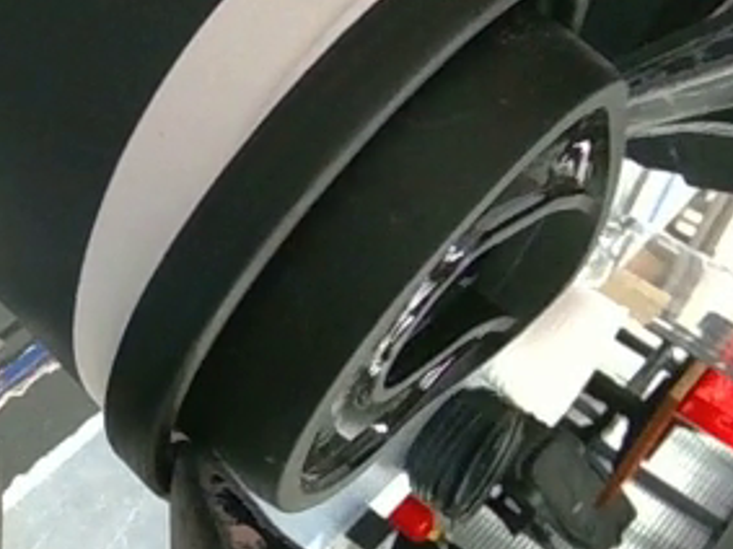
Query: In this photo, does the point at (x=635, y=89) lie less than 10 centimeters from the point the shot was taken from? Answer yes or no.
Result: No.
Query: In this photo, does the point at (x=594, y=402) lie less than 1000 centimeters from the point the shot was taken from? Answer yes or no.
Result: Yes.
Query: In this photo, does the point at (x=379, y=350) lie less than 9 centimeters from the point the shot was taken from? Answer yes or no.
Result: No.
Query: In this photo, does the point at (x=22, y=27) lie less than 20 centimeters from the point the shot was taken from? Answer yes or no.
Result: Yes.
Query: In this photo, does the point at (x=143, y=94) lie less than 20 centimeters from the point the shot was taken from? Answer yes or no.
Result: Yes.
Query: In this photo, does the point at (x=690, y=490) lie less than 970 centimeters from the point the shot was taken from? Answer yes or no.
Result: Yes.
